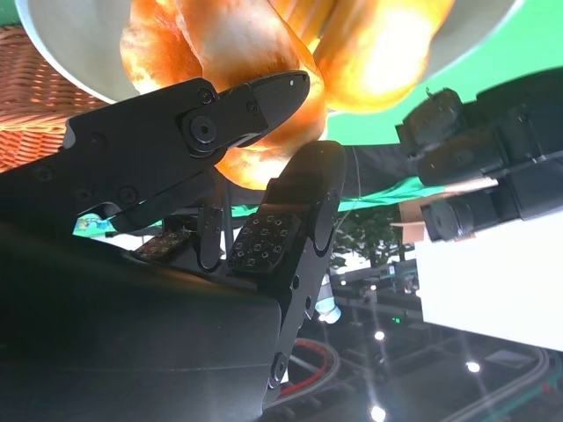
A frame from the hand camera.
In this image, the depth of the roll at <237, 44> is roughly 10.4 cm.
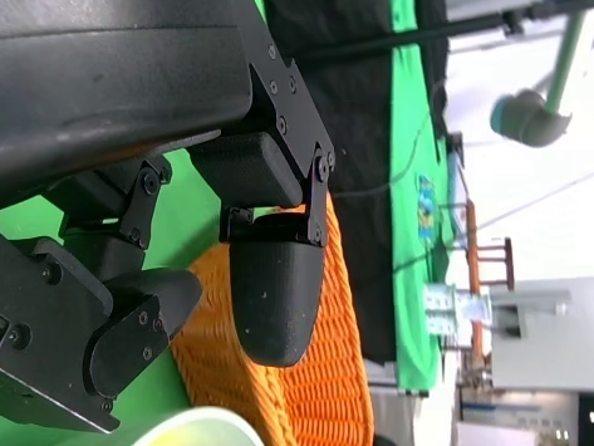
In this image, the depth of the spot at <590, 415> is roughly 546.4 cm.
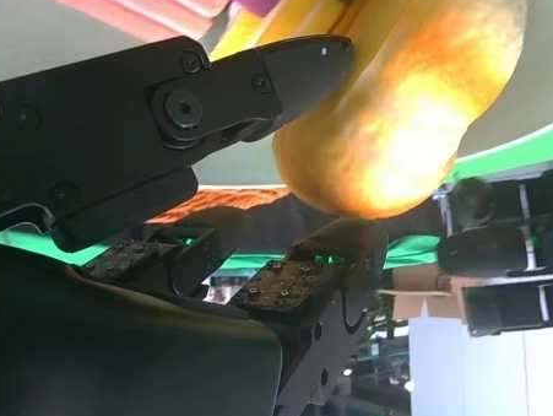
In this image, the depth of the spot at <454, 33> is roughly 12.3 cm.
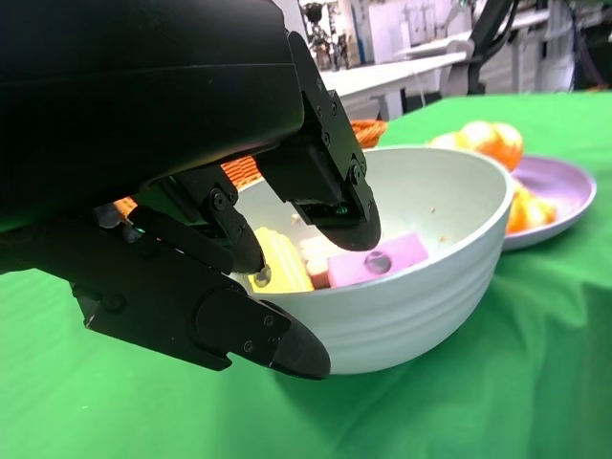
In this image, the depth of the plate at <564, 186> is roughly 35.1 cm.
